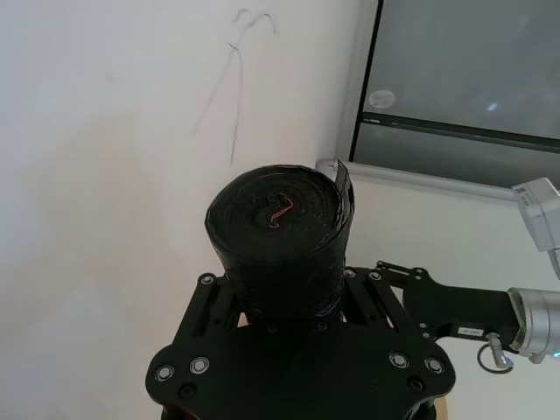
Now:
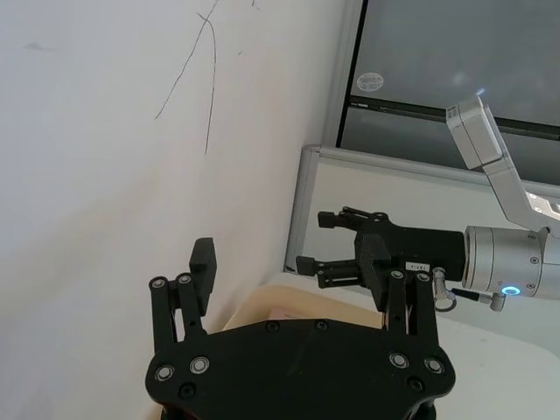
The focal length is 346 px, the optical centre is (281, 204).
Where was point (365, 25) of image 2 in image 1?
[377, 45]
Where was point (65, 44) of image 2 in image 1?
[129, 73]
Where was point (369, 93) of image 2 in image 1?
[381, 109]
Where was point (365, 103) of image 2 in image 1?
[377, 119]
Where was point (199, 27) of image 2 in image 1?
[228, 54]
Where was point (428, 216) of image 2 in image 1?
[440, 229]
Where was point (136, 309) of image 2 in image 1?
[169, 304]
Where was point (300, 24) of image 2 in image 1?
[315, 47]
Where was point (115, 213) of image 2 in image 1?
[157, 215]
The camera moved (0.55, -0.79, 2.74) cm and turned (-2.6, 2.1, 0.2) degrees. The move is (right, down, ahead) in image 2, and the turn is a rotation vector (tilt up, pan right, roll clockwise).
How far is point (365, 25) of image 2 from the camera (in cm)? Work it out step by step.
Same point in image 1: (377, 45)
Lens distortion: small
With the camera's turn undone = (377, 45) rotated by (2.6, -2.1, -0.2) degrees = (365, 27)
Disparity in y = 27 - 25 = 2 px, too small to triangulate
Depth ≈ 116.0 cm
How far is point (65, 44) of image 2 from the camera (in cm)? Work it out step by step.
Same point in image 1: (129, 73)
Lens distortion: small
With the camera's turn undone = (129, 73) rotated by (2.6, -2.1, -0.2) degrees = (110, 53)
Disparity in x = 110 - 65 = 45 px
Pixels from centre = 110 - 281 = -171 px
Depth = (focal length × move right - pixels from centre × move ahead) / disparity = (346 × 0.55 - (-171) × 2.74) / 45 = (190.3 - (-468.54)) / 45 = 658.84 / 45 = 14.6 cm
